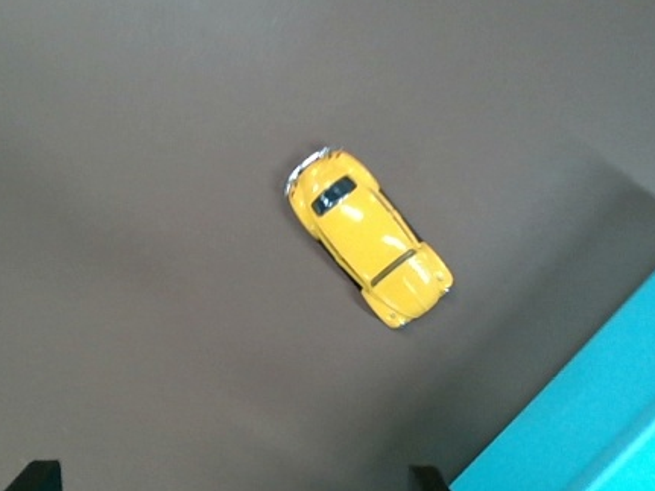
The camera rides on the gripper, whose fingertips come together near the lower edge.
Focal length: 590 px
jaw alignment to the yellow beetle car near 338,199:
right 4.4 cm, then up 7.6 cm
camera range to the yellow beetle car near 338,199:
31.3 cm
